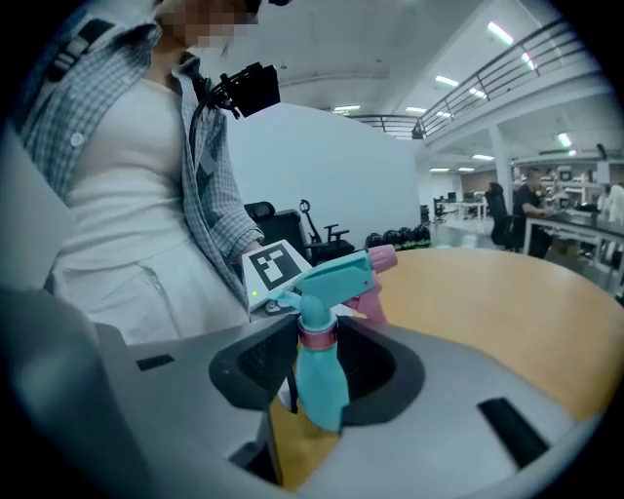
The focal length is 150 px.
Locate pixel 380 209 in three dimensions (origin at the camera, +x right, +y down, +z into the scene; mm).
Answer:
(1362, -763, 2870)

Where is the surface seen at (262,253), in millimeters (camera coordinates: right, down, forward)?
(-71, 11, 194)

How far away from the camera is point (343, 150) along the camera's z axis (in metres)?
2.406

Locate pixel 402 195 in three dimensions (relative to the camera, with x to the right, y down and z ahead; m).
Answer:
(1.947, -1.128, 2.930)

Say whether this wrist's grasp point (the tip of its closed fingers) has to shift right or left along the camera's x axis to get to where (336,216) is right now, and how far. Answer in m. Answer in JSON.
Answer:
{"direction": "right", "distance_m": 0.402}

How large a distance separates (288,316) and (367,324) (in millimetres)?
53

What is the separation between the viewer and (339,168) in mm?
2455

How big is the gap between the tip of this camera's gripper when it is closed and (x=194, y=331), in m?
0.178

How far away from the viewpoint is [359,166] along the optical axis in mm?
2555

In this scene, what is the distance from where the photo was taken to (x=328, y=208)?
8.354 feet

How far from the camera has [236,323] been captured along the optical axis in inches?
8.98

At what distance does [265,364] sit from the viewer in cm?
6.8

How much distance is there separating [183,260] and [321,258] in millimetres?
1940

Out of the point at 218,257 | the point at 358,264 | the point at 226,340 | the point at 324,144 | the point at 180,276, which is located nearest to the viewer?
the point at 226,340

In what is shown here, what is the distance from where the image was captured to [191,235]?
187mm

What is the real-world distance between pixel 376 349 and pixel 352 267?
0.172 ft

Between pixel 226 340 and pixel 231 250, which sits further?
pixel 231 250

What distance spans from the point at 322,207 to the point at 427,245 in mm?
2369

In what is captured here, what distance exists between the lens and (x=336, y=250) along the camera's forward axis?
82.64 inches

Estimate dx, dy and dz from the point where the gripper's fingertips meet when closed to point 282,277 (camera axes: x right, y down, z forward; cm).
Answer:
(-3.5, -1.3, 7.5)

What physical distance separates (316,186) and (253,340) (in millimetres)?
2565

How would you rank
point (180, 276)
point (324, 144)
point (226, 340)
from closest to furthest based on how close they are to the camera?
point (226, 340)
point (180, 276)
point (324, 144)

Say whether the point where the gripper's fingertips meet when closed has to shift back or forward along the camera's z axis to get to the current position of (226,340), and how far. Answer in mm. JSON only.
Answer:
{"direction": "back", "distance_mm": 46}

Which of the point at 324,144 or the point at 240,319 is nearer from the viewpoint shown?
the point at 240,319

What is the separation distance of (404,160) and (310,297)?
12.845 feet

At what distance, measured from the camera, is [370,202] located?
2773mm

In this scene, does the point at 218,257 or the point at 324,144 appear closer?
the point at 218,257
